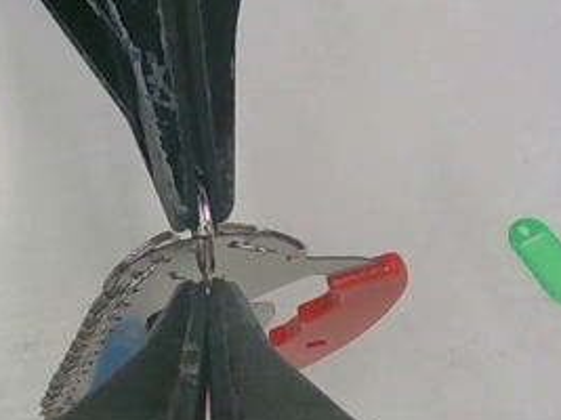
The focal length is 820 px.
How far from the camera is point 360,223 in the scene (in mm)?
398

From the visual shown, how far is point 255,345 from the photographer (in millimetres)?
112

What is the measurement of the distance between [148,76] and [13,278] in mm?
229

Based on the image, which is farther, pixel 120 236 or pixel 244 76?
pixel 244 76

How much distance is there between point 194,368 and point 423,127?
34.5cm

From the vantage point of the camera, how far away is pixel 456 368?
0.373 metres

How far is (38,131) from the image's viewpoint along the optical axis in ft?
1.274

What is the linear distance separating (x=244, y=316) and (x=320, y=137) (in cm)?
29.6

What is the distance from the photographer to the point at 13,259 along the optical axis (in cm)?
35.7

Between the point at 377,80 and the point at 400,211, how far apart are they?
0.077 metres

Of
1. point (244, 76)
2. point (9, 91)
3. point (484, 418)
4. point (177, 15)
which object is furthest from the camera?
point (244, 76)

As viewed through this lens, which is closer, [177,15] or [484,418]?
[177,15]

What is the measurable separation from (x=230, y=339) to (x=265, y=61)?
0.332 m

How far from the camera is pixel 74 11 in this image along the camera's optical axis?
7.05 inches

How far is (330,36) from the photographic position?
1.470ft

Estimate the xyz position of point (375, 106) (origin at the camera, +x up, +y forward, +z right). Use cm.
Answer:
(5.4, 43.2, 4.8)

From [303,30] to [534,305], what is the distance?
7.30 inches

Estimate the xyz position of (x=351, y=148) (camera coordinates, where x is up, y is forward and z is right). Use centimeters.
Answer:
(3.1, 41.7, 3.5)

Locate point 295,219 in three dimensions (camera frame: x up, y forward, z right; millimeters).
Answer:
(-4, 393, 6)

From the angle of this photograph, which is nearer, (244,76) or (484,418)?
(484,418)

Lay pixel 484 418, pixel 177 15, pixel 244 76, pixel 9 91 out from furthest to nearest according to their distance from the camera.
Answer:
pixel 244 76, pixel 9 91, pixel 484 418, pixel 177 15

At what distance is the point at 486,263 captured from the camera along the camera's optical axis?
0.401m

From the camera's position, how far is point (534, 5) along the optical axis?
1.592ft
